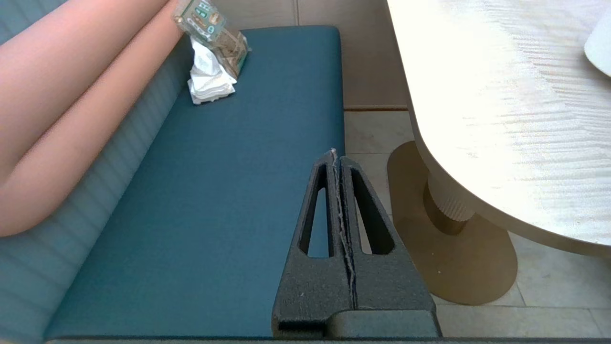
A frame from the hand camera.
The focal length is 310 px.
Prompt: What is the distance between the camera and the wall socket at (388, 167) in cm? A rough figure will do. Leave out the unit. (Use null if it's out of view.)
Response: null

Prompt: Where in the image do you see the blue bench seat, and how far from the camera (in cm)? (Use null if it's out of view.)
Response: (215, 200), 72 centimeters

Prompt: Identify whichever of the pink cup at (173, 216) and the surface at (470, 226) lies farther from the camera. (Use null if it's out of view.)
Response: null

